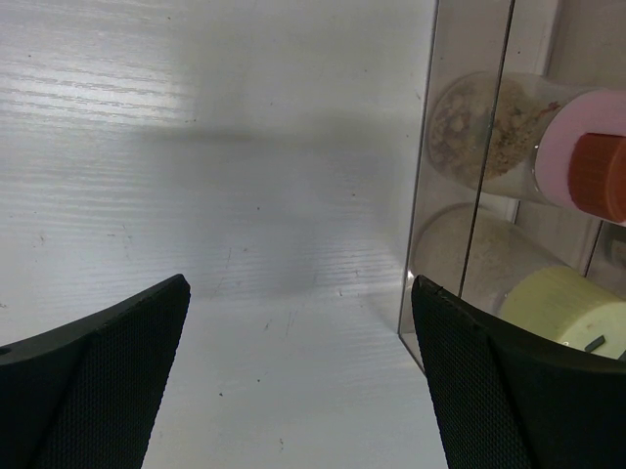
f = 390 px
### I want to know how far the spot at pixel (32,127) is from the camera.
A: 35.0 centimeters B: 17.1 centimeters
B

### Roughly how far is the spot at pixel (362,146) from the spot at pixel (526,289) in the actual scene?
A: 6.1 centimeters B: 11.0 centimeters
B

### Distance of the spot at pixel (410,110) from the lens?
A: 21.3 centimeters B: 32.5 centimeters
A

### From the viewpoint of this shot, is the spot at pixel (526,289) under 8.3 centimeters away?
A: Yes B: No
B

